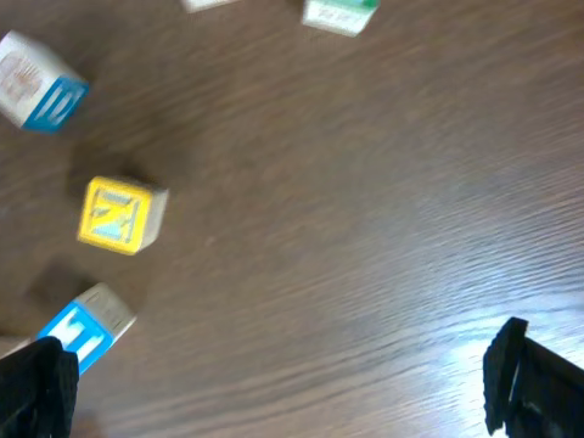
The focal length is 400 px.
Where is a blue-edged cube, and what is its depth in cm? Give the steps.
Position in the image: (95, 320)
Edges: (67, 306), (108, 347)
Size in the image = √((108 − 67)² + (347 − 306)²) = 58 px
Real size ≈ 3.0 cm
Depth = focal length × real size ÷ size in the image = 400 × 3.0 ÷ 58 = 20.7 cm
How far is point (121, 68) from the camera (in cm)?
21.0
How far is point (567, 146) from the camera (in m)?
0.205
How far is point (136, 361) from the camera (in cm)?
23.3
